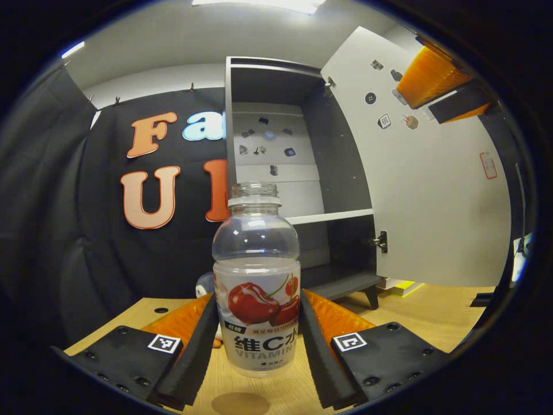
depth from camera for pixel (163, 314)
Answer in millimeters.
474 mm.
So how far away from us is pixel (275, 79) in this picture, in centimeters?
54.0 cm.
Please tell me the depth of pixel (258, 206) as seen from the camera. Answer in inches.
4.8 in.
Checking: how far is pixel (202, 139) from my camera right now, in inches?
32.4 in.
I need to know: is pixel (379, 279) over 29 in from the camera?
Nope.
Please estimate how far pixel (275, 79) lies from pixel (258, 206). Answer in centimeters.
68.7 cm.
